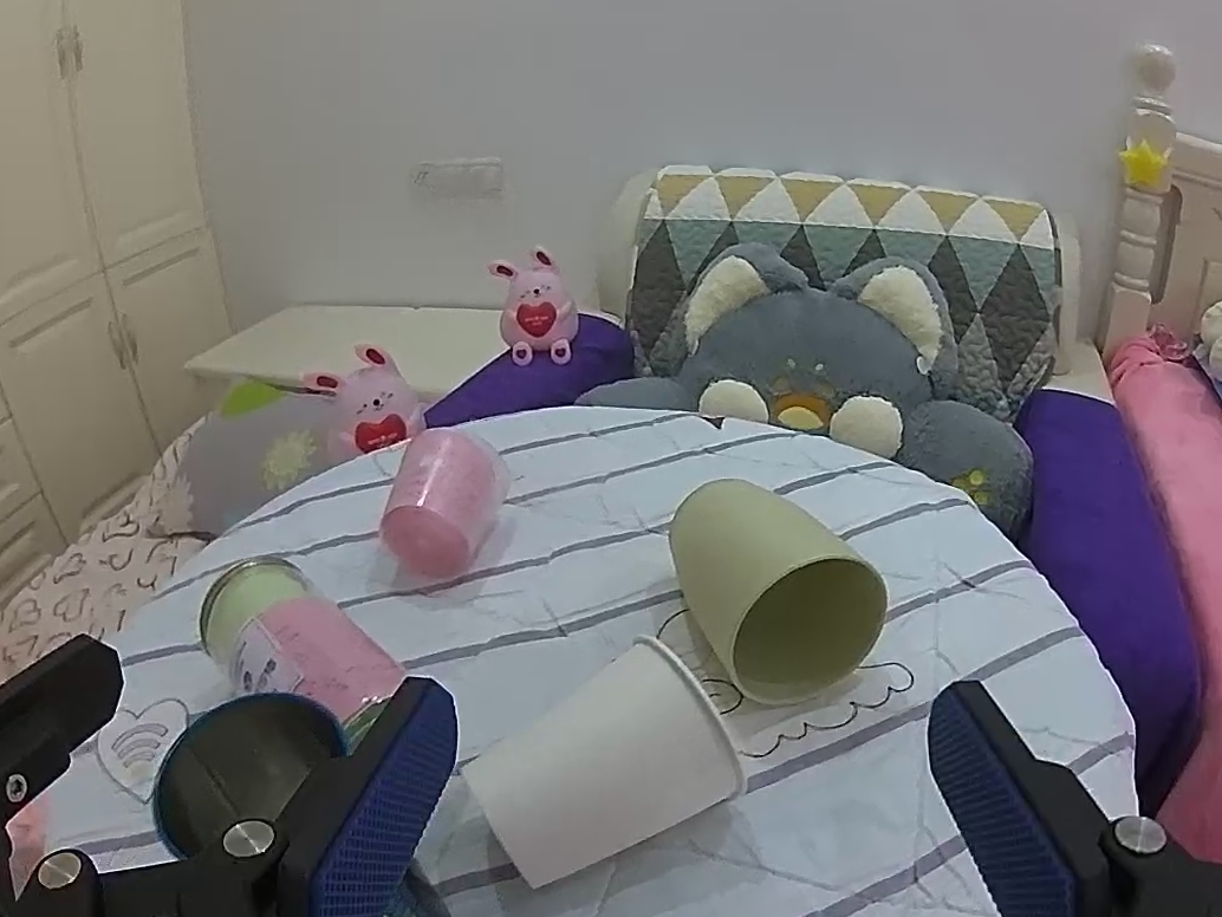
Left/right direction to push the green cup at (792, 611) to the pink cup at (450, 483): left.
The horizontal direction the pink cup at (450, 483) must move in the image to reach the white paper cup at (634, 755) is right.
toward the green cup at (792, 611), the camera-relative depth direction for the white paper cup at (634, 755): farther
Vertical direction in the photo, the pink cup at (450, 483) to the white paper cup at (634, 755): down.
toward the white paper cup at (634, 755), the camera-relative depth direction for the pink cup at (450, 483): closer
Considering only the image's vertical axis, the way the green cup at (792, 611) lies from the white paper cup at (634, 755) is up.
